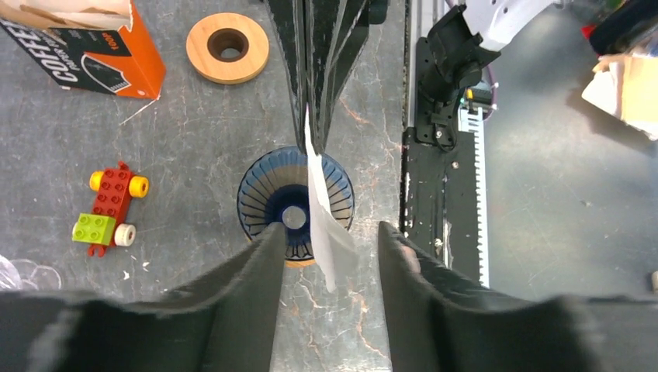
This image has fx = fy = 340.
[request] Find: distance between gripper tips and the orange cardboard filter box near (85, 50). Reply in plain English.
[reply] 16.4 inches in a straight line.
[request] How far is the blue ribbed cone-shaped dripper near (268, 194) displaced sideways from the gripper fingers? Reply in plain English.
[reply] Around 2.3 inches to the left.
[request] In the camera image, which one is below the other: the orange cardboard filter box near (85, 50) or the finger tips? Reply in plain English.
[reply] The finger tips appear below the orange cardboard filter box near (85, 50) in the camera image.
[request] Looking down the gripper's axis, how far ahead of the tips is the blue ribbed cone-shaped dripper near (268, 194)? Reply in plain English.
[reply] Looks like 4.4 inches.
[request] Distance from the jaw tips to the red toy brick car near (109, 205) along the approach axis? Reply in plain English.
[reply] 6.5 inches along the approach axis.
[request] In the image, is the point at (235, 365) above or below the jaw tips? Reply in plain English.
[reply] In the image, the point at (235, 365) is below the jaw tips.
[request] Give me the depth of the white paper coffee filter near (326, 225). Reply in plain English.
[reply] Its depth is about 5.8 inches.
